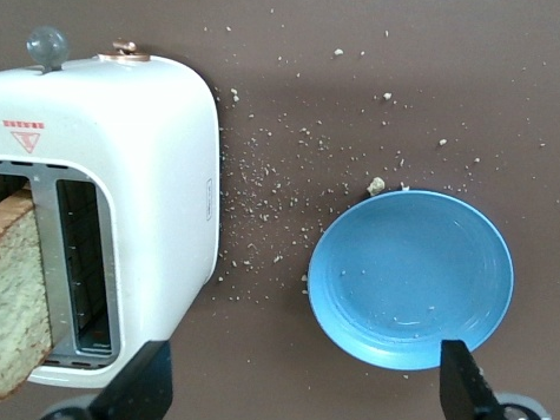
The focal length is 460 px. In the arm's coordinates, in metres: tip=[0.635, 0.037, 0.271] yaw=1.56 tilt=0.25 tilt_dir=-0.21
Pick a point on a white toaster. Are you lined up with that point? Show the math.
White toaster: at (131, 150)
Spot straight below the gripper: (339, 146)
Gap right in the picture ≈ -0.116 m
Gap up in the picture ≈ 0.042 m
Picture right, in the arm's axes = (cos(yaw), sin(yaw)) = (cos(1.56), sin(1.56)) = (0.011, 1.000)
Picture up, in the arm's axes = (-sin(yaw), cos(yaw)) = (-1.000, 0.011)
Move = gap right × picture right + gap up × picture up = -0.116 × (0.011, 1.000) + 0.042 × (-1.000, 0.011) = (-0.043, -0.116) m
Target = tip + move = (0.635, 0.037) + (-0.043, -0.116) = (0.592, -0.079) m
Distance to move = √((-0.043)² + (-0.116)²) = 0.124 m
Lined up (within 0.02 m)? 0.124 ≥ 0.02, so no
